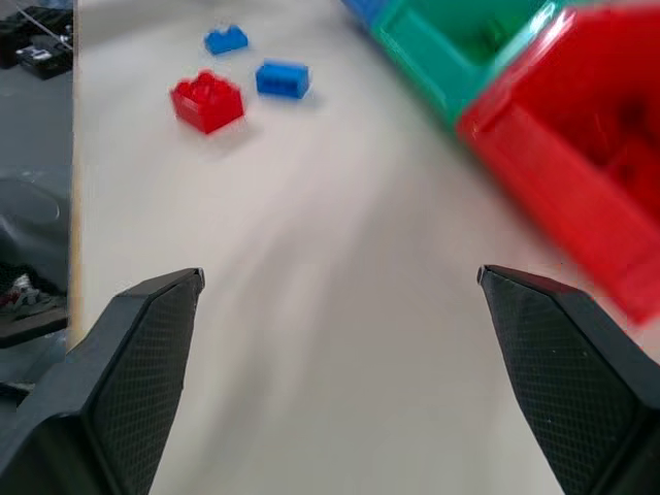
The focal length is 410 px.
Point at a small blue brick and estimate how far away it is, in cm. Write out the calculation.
Location: (278, 77)
Edge pixels: (256, 76), (309, 83)
Size in pixels = √((309 - 256)² + (83 - 76)²) = 53 px
Real size ≈ 3.6 cm
Depth = focal length × real size / size in pixels = 410 × 3.6 / 53 = 27.8 cm
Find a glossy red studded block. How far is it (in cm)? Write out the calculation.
Location: (207, 100)
Edge pixels: (178, 116), (235, 85)
Size in pixels = √((235 - 178)² + (116 - 85)²) = 65 px
Real size ≈ 4.1 cm
Depth = focal length × real size / size in pixels = 410 × 4.1 / 65 = 25.9 cm
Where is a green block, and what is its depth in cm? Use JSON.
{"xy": [459, 59], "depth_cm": 21.7}
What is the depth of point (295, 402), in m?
0.145
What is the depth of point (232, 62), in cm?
31.2
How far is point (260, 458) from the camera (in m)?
0.133
